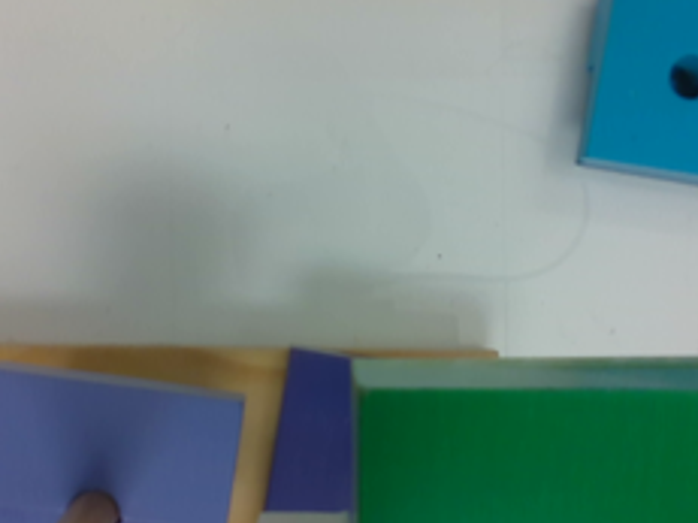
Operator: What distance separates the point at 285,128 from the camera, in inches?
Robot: about 14.3 inches
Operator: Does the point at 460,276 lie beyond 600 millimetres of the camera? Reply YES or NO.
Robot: NO
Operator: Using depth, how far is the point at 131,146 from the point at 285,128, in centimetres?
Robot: about 6.0 centimetres
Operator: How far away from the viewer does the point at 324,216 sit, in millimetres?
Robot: about 363 millimetres
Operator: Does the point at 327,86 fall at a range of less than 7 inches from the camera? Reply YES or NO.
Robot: NO
